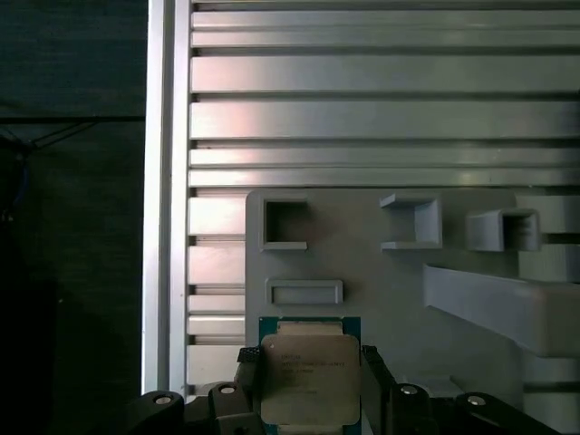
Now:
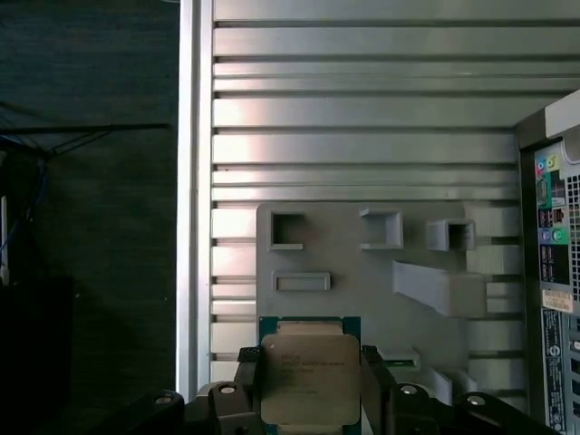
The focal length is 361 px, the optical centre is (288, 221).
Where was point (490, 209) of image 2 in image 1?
[548, 198]
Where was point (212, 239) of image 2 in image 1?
[189, 237]
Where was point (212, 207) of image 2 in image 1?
[189, 195]
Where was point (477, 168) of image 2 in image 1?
[529, 145]
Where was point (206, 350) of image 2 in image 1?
[180, 381]
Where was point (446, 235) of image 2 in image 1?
[499, 230]
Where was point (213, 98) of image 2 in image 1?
[191, 56]
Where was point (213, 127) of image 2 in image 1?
[191, 93]
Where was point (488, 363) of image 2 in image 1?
[548, 398]
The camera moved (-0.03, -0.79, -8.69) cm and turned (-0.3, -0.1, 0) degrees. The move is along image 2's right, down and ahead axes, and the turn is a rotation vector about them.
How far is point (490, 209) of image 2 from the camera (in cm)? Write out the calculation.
In image 1: (548, 198)
Lens distortion: small
Without the rotation = (548, 198) rotated by (0.3, 0.1, 0) degrees = (549, 196)
Shift in x = 549 - 490 = 59 px
Pixels from centre = 549 - 288 = 261 px
Depth = (focal length · move right - pixels from centre · move ahead) / shift = (361 · (-0.03) - 261 · (-8.69)) / 59 = (-10.83 - (-2268.09)) / 59 = 2257.26 / 59 = 38.3 cm
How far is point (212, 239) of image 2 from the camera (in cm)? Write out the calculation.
In image 1: (189, 237)
Lens distortion: small
Without the rotation = (189, 237) rotated by (0.3, 0.1, 0) degrees = (190, 235)
Shift in x = 190 - 212 = -22 px
Pixels from centre = 190 - 288 = -98 px
Depth = (focal length · move right - pixels from centre · move ahead) / shift = (361 · (-0.03) - (-98) · (-8.69)) / (-22) = (-10.83 - 851.62) / (-22) = -862.45 / (-22) = 39.2 cm
